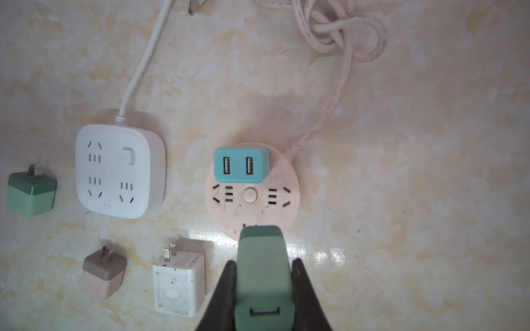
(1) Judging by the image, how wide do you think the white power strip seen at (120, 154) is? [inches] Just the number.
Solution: 4.0
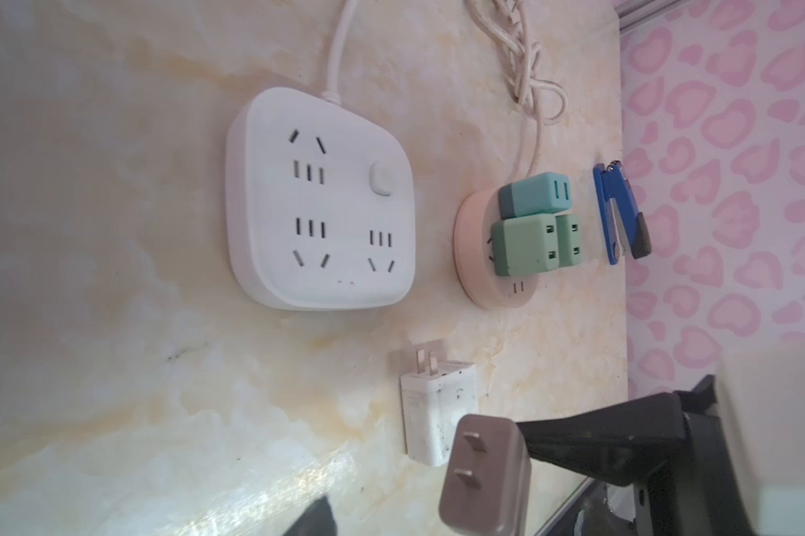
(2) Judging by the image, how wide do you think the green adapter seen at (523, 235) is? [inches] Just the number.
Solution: 2.0
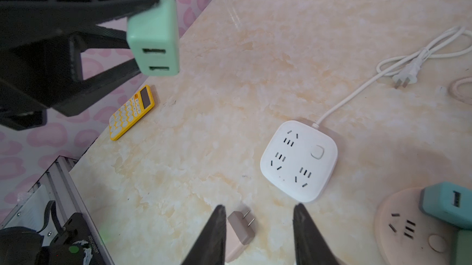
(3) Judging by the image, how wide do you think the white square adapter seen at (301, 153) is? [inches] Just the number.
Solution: 3.8
